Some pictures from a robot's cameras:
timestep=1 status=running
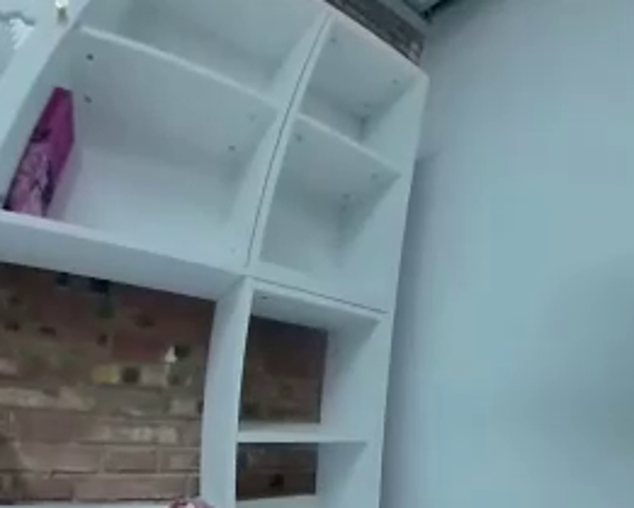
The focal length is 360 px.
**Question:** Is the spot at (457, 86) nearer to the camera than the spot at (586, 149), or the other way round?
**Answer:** the spot at (586, 149)

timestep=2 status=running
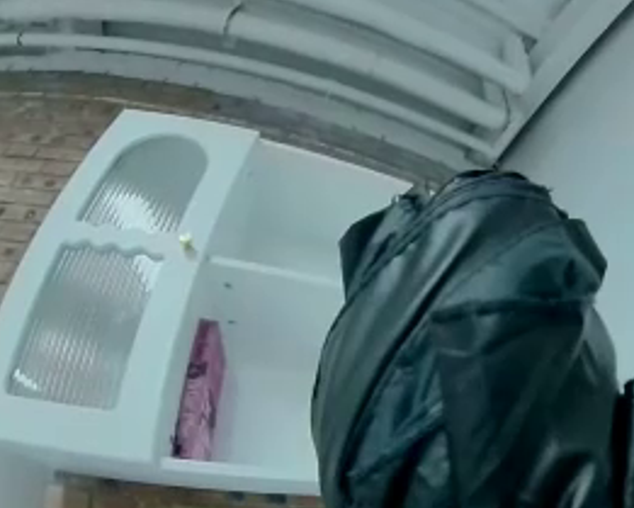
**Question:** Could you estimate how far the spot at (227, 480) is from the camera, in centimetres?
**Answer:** 50.9 centimetres

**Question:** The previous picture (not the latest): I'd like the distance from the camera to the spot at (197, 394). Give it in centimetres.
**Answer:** 88.0 centimetres

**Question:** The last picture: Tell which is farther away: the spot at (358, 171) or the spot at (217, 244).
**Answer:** the spot at (358, 171)

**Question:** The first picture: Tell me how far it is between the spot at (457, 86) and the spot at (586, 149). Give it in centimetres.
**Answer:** 63.9 centimetres

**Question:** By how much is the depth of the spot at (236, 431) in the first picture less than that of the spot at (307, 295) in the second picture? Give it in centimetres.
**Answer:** 12.3 centimetres

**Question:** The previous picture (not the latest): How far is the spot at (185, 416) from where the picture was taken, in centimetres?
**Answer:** 85.5 centimetres

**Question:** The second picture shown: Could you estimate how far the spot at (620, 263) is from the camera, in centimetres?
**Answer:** 73.3 centimetres

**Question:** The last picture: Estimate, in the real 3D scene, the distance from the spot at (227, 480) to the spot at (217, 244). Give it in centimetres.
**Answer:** 40.6 centimetres

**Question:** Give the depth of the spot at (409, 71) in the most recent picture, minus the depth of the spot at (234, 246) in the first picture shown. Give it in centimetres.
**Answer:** 56.2 centimetres

